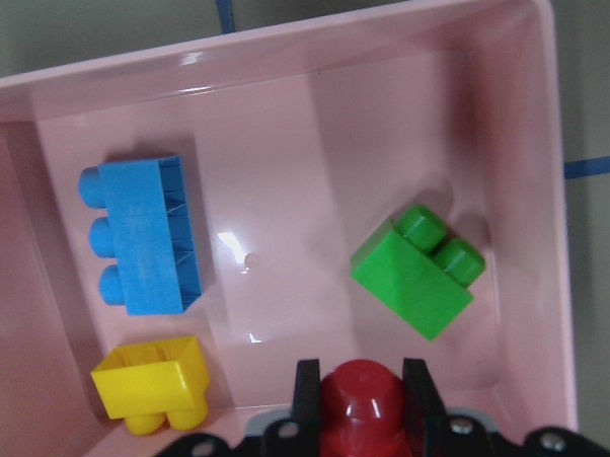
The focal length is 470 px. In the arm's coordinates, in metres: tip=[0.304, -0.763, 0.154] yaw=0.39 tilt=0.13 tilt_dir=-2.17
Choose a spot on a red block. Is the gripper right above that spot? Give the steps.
Red block: pixel (364, 412)
Where the gripper would land: (362, 391)
Error right in the picture ~ 0.002 m
Error up in the picture ~ 0.008 m, after correcting for the viewing angle (in raw pixels, the point is below the landing spot)
Picture right, in the arm's axes = (cos(yaw), sin(yaw)) = (cos(0.39), sin(0.39)) = (0.925, 0.380)
Picture up, in the arm's axes = (-sin(yaw), cos(yaw)) = (-0.380, 0.925)
Move = error right * picture right + error up * picture up = 0.002 * (0.925, 0.380) + 0.008 * (-0.380, 0.925) = (-0.001, 0.008) m
Goal = tip + move = (0.304, -0.763) + (-0.001, 0.008) = (0.303, -0.755) m
Length of the move = sqrt((-0.001)**2 + 0.008**2) = 0.008 m
Lined up (within 0.02 m)? 0.008 < 0.02, so yes
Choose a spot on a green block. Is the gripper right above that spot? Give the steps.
Green block: pixel (415, 274)
Where the gripper would land: (362, 391)
Error right in the picture ~ 0.026 m
Error up in the picture ~ 0.009 m
Picture right, in the arm's axes = (cos(yaw), sin(yaw)) = (cos(0.39), sin(0.39)) = (0.925, 0.380)
Picture up, in the arm's axes = (-sin(yaw), cos(yaw)) = (-0.380, 0.925)
Move = error right * picture right + error up * picture up = 0.026 * (0.925, 0.380) + 0.009 * (-0.380, 0.925) = (0.021, 0.018) m
Goal = tip + move = (0.304, -0.763) + (0.021, 0.018) = (0.325, -0.745) m
Length of the move = sqrt(0.021**2 + 0.018**2) = 0.028 m
Lined up (within 0.02 m)? 0.028 >= 0.02, so no
